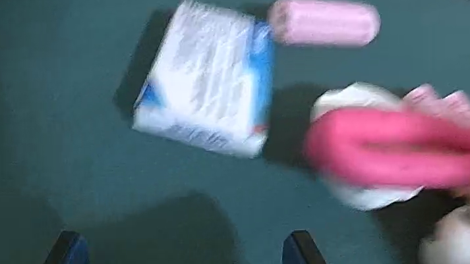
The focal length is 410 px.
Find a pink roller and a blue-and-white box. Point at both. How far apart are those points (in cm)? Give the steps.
Pink roller: at (297, 19), depth ~ 22.3 cm
Blue-and-white box: at (205, 93), depth ~ 17.7 cm
Offset in the image plane ~ 7.4 cm
Depth offset = 22.3 - 17.7 = 4.6 cm
Straight-line distance = sqrt(offset in the image plane**2 + depth offset**2) = sqrt(7.4**2 + 4.6**2) = 8.7 cm
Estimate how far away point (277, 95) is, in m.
0.209
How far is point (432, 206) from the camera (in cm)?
17.6
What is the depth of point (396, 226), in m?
0.165
